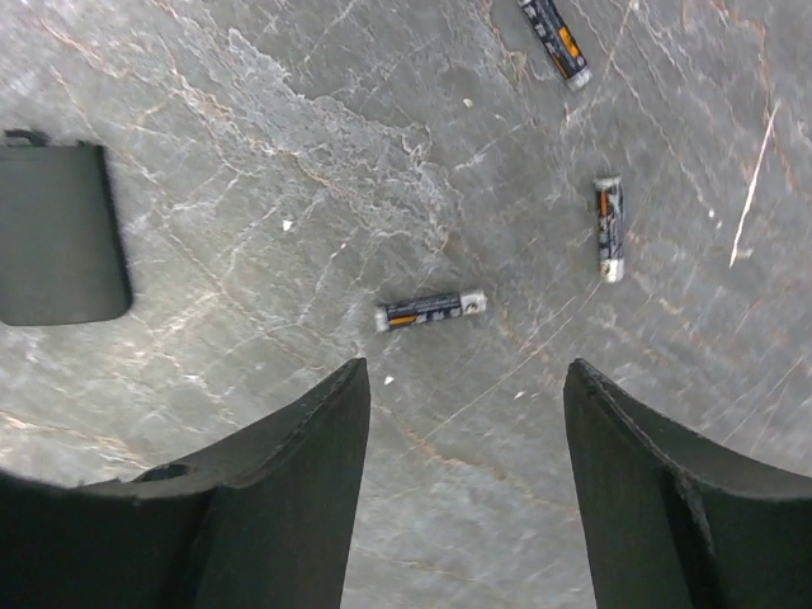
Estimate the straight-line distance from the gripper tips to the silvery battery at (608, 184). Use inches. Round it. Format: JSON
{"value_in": 4}

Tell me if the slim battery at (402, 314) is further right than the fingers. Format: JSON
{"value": false}

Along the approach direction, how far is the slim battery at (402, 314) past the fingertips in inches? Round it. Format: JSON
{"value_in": 2}

